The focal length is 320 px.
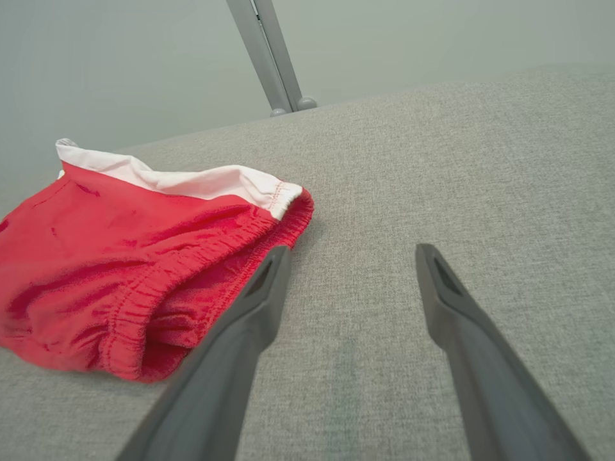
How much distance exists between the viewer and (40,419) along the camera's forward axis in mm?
162

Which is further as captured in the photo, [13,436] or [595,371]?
[13,436]

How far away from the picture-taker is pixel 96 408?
0.515ft

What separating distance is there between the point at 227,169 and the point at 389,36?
486 mm

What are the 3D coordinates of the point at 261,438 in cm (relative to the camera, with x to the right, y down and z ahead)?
(-1.8, 8.2, 12.7)

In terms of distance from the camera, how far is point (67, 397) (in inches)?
6.52

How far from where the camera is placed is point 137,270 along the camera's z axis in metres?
0.158

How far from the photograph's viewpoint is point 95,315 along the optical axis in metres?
0.149

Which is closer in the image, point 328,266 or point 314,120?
point 328,266

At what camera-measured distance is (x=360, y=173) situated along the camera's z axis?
0.217 m

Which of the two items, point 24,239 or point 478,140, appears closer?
point 478,140

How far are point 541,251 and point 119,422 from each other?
0.693ft

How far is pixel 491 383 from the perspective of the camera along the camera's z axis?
0.059 meters

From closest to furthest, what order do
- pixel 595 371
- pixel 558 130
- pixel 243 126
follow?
pixel 595 371 < pixel 558 130 < pixel 243 126

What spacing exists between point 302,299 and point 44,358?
0.130 metres

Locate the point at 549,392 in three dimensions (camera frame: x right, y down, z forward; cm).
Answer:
(8.9, 6.0, 10.5)

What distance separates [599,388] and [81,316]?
0.215 m

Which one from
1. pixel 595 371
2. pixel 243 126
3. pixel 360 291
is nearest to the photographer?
pixel 595 371

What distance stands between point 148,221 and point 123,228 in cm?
2.6

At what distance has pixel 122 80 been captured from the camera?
629mm

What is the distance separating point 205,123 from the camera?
2.222 ft

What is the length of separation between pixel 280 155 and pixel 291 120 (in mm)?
78

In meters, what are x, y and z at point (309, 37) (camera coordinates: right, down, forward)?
(0.006, -0.338, 0.550)
